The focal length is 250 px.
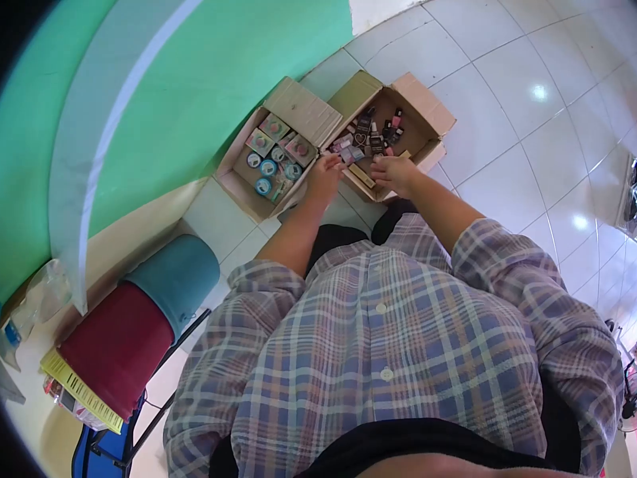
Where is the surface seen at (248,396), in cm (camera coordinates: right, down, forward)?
(-6.1, 12.6, 16.3)

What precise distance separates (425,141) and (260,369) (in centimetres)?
69.6

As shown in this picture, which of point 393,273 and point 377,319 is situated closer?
point 377,319

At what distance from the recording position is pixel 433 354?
17.4 centimetres

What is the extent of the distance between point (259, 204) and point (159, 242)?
0.423 metres

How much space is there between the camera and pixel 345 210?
29.72 inches

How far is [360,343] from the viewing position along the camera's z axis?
8.63 inches

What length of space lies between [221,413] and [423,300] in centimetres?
21.9

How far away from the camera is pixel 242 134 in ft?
2.082

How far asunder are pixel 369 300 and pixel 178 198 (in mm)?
704

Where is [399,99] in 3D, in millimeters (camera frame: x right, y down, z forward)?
(216, -395, 581)

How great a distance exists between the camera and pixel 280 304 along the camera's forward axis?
31.8cm

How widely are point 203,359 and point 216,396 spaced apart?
6.5 cm

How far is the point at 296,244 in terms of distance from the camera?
0.430 m

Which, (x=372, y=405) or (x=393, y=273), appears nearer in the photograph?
(x=372, y=405)

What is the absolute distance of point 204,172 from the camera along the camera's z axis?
698mm

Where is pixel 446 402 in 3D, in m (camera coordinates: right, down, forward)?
(0.095, 0.126, 0.138)

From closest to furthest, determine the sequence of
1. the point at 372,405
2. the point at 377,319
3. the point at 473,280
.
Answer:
1. the point at 372,405
2. the point at 377,319
3. the point at 473,280

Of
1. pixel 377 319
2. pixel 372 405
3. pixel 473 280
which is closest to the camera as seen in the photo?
pixel 372 405

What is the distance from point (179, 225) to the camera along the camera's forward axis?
91.4 cm

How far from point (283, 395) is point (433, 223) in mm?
363

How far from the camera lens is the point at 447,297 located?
203 mm
